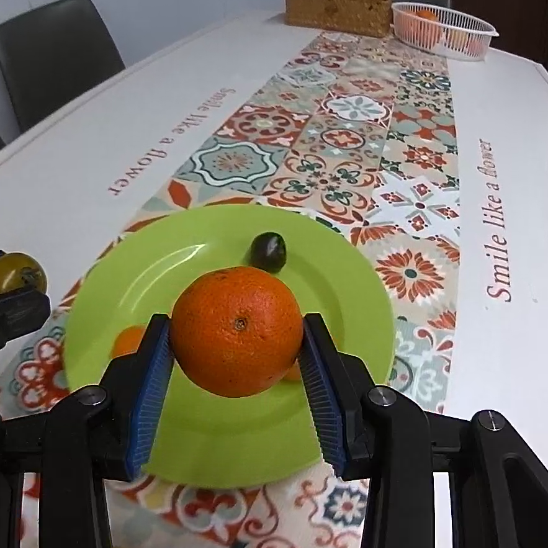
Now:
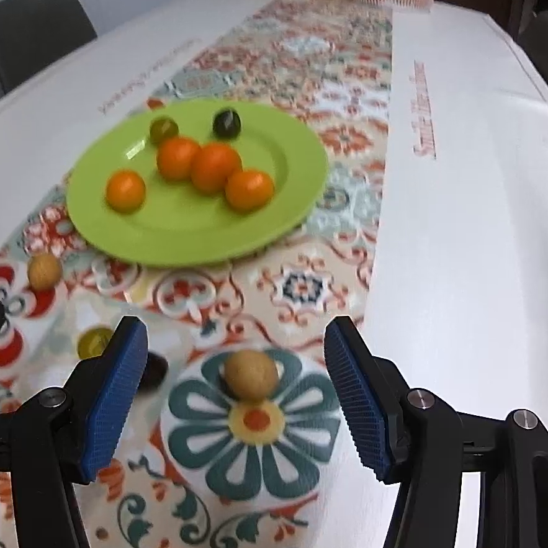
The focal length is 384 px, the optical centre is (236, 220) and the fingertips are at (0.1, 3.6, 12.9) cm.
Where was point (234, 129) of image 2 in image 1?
[277, 258]
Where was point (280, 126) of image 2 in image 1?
[333, 253]
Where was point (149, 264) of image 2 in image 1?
[168, 480]
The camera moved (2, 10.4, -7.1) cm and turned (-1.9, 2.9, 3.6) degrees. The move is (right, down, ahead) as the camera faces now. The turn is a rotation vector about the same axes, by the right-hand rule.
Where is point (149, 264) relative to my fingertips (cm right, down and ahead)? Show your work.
Match in image 1: (168, 480)
Lens distortion: too large to triangulate
Estimated depth ≈ 23.8 cm
Right of the camera = (x - centre x) · depth / focal length = (149 - 236) · 23.8 / 384 = -5.4 cm
Down from the camera = (y - centre y) · depth / focal length = (264 - 220) · 23.8 / 384 = 2.7 cm
Offset = (right, down, depth) - fingertips = (-5.4, 2.7, 23.8) - (0.1, 3.6, 12.9) = (-5.5, -0.9, 10.9) cm
Between the fingers? no
